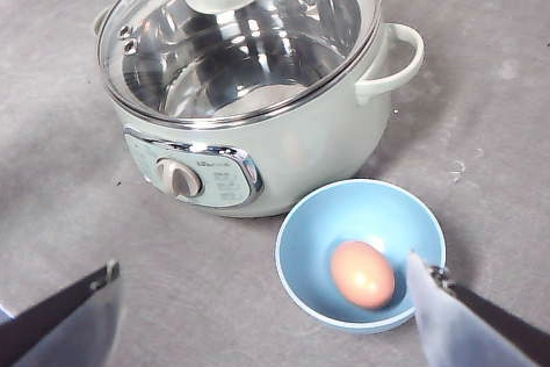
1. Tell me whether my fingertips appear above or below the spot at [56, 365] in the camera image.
Above
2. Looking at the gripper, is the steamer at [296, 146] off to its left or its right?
Right
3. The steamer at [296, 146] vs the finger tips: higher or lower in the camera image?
Higher
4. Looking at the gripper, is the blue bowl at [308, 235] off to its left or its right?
Right
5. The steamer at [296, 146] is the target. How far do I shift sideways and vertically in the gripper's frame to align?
Right: 2.0cm, then down: 4.8cm
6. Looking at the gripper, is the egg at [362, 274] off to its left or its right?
Right
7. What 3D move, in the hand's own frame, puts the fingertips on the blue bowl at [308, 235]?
Right: 3.1cm, then down: 12.1cm, then forward: 25.3cm
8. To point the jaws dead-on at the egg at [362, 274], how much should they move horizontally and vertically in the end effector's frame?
Right: 6.7cm, then down: 13.2cm
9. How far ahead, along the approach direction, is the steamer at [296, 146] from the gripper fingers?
25.4cm
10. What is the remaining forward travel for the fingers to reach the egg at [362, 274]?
21.2cm
